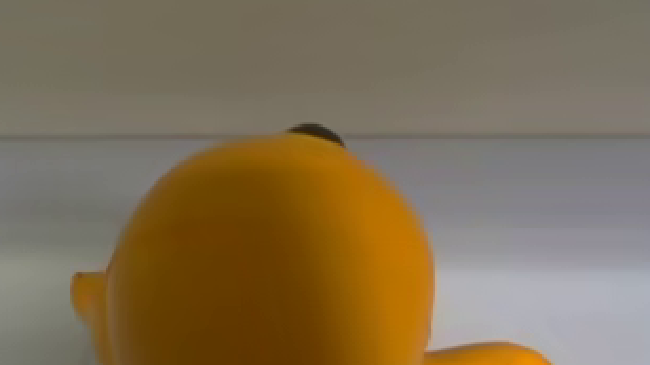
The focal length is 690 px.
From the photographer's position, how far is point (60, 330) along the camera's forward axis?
21.3 cm

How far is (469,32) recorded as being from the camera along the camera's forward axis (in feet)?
0.764

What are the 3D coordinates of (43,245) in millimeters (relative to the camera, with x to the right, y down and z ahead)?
(-102, 23, 237)

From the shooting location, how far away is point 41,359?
0.206 meters

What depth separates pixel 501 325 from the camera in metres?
0.214

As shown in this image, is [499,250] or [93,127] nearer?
[499,250]

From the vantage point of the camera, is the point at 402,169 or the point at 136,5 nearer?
the point at 136,5

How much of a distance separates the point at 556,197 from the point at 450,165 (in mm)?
37

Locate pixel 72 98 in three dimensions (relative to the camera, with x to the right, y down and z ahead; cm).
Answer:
(-9.8, -3.3, 25.5)

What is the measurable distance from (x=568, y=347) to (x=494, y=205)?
55mm

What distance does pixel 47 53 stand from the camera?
0.240 metres

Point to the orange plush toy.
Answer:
(271, 332)

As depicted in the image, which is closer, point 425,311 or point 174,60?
point 425,311

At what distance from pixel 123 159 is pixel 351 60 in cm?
9.7

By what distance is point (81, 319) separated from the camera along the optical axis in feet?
0.699

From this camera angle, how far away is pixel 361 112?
25.9 cm

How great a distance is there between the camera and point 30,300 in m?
0.221

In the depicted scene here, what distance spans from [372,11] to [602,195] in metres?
0.100
